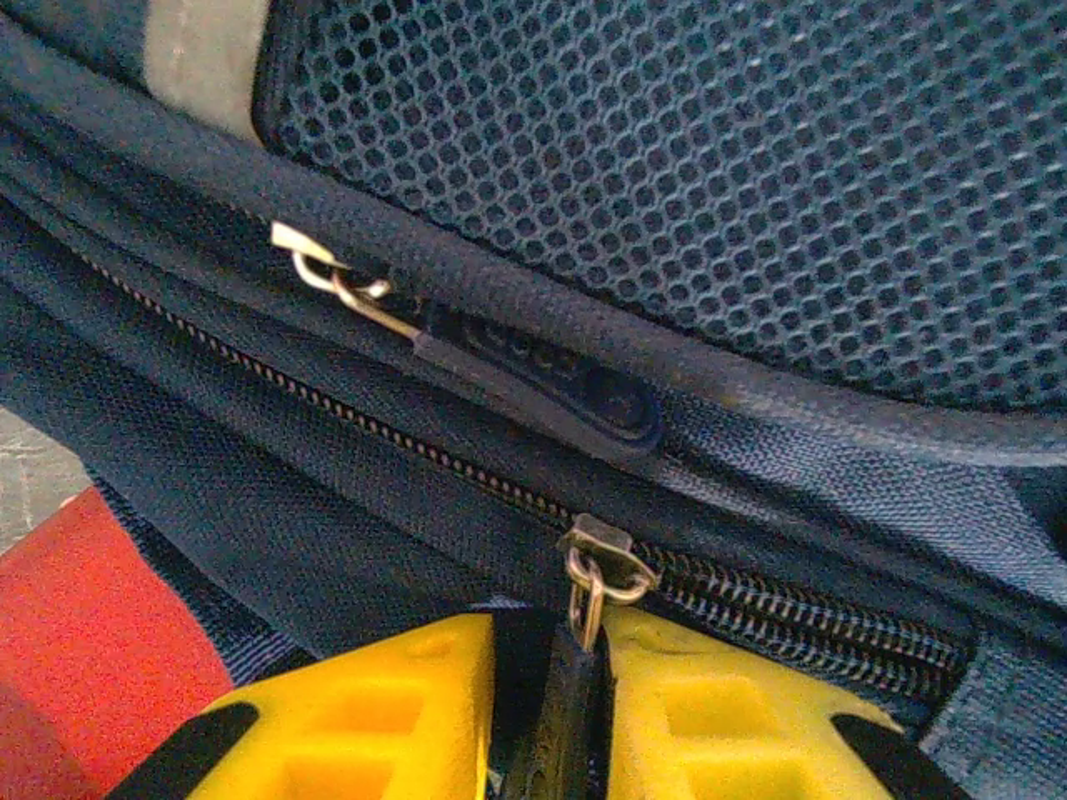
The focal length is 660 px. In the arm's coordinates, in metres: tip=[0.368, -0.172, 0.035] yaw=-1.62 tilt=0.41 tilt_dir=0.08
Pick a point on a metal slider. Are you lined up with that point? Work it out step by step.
Metal slider: pixel (604, 559)
Going straight down, the gripper lands at: (533, 644)
Gap right in the image ≈ 0.010 m
Gap up in the image ≈ 0.017 m
Image right, in the arm's axes = (cos(yaw), sin(yaw)) = (cos(-1.62), sin(-1.62)) = (-0.049, -0.999)
Image up, in the arm's axes = (-sin(yaw), cos(yaw)) = (0.999, -0.049)
Move = gap right * image right + gap up * image up = 0.010 * (-0.049, -0.999) + 0.017 * (0.999, -0.049) = (0.016, -0.011) m
New position = tip + move = (0.368, -0.172) + (0.016, -0.011) = (0.384, -0.183) m
Length of the move = sqrt(0.016^2 + (-0.011)^2) = 0.019 m
Lined up (within 0.02 m)? 0.019 < 0.02, so yes
